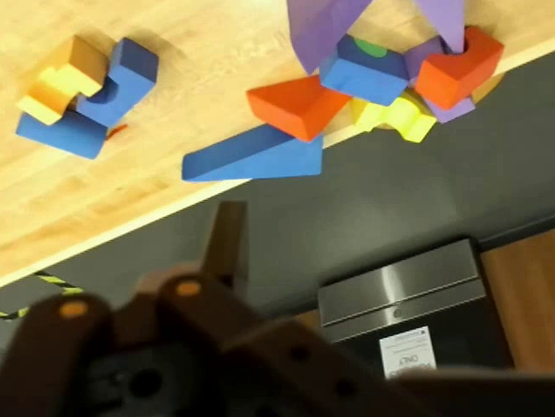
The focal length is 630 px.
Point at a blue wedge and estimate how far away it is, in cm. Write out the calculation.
Position in the image: (254, 155)
Edges: (250, 130), (253, 178)
Size in pixels = √((253 - 250)² + (178 - 130)²) = 48 px
True size ≈ 5.1 cm
Depth = focal length · true size / size in pixels = 630 · 5.1 / 48 = 66.9 cm
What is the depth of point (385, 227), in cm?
259.8
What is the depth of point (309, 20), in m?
0.495
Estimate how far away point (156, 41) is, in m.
0.560
